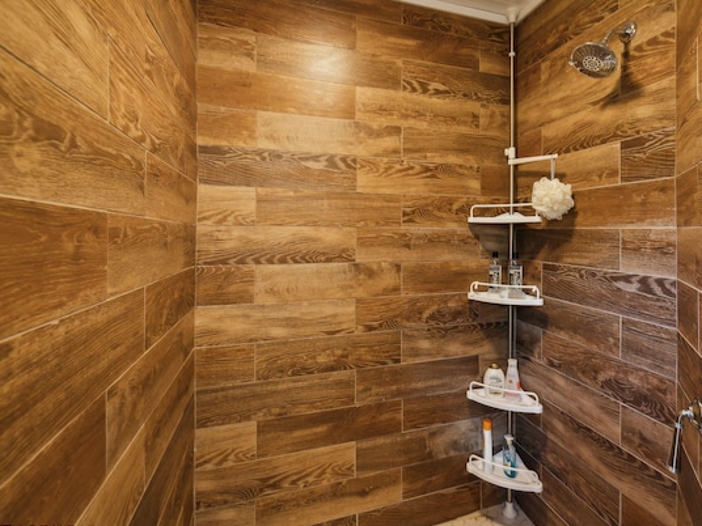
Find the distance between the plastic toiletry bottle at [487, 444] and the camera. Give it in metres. 1.880 m from the camera.
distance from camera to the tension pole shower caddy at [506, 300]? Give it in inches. I'd estimate 68.9 in.
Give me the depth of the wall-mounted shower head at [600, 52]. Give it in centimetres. It's roughly 138.4 cm from the lens.
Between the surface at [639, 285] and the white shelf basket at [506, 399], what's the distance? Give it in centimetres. It comes to 74.1 cm.
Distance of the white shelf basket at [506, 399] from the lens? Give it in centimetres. It's roughly 184.4 cm from the lens.
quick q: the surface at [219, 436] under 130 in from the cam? yes
